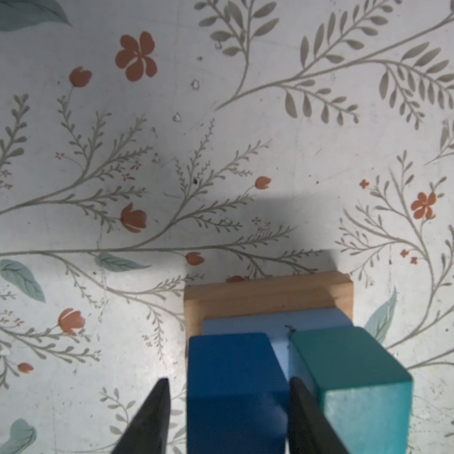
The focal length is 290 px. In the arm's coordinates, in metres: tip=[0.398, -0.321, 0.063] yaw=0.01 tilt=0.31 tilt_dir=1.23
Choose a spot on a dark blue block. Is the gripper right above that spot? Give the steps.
Dark blue block: pixel (234, 396)
Where the gripper would land: (225, 397)
Offset right in the image: about 0.001 m
Offset up in the image: about 0.010 m
Image right, in the arm's axes = (cos(yaw), sin(yaw)) = (cos(0.01), sin(0.01)) = (1.000, 0.010)
Image up, in the arm's axes = (-sin(yaw), cos(yaw)) = (-0.010, 1.000)
Move = offset right * image right + offset up * image up = 0.001 * (1.000, 0.010) + 0.010 * (-0.010, 1.000) = (0.001, 0.010) m
New position = tip + move = (0.398, -0.321) + (0.001, 0.010) = (0.399, -0.311) m
Length of the move = sqrt(0.001^2 + 0.010^2) = 0.010 m
Lined up (within 0.02 m)? 0.010 < 0.02, so yes
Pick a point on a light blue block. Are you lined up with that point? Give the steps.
Light blue block: pixel (243, 323)
Where the gripper would land: (225, 397)
Offset right in the image: about 0.010 m
Offset up in the image: about 0.012 m
Image right, in the arm's axes = (cos(yaw), sin(yaw)) = (cos(0.01), sin(0.01)) = (1.000, 0.010)
Image up, in the arm's axes = (-sin(yaw), cos(yaw)) = (-0.010, 1.000)
Move = offset right * image right + offset up * image up = 0.010 * (1.000, 0.010) + 0.012 * (-0.010, 1.000) = (0.010, 0.012) m
New position = tip + move = (0.398, -0.321) + (0.010, 0.012) = (0.408, -0.309) m
Length of the move = sqrt(0.010^2 + 0.012^2) = 0.016 m
Lined up (within 0.02 m)? 0.016 < 0.02, so yes
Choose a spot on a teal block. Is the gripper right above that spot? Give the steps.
Teal block: pixel (350, 387)
Where the gripper would land: (225, 397)
Offset right in the image: about 0.034 m
Offset up in the image: about 0.011 m
Image right, in the arm's axes = (cos(yaw), sin(yaw)) = (cos(0.01), sin(0.01)) = (1.000, 0.010)
Image up, in the arm's axes = (-sin(yaw), cos(yaw)) = (-0.010, 1.000)
Move = offset right * image right + offset up * image up = 0.034 * (1.000, 0.010) + 0.011 * (-0.010, 1.000) = (0.034, 0.011) m
New position = tip + move = (0.398, -0.321) + (0.034, 0.011) = (0.432, -0.310) m
Length of the move = sqrt(0.034^2 + 0.011^2) = 0.036 m
Lined up (within 0.02 m)? 0.036 >= 0.02, so no
